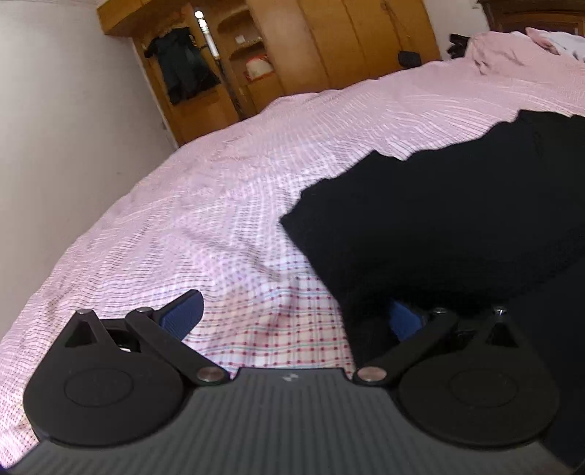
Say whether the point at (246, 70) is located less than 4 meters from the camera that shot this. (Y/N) Y.
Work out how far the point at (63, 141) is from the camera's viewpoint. Approx. 1.46 meters.
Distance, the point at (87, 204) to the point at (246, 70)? Approx. 2.02 meters.
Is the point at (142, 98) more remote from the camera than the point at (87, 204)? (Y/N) Y.
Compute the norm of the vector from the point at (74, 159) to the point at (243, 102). Approx. 1.83 meters.
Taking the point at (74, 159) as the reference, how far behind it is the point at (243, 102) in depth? Approx. 1.15 meters.
